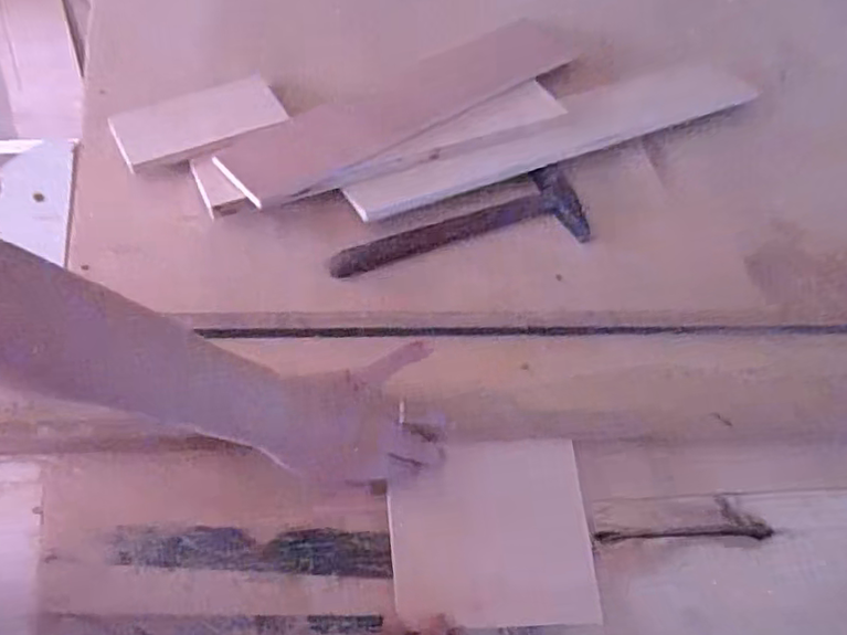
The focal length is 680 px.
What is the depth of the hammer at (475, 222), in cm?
69.3
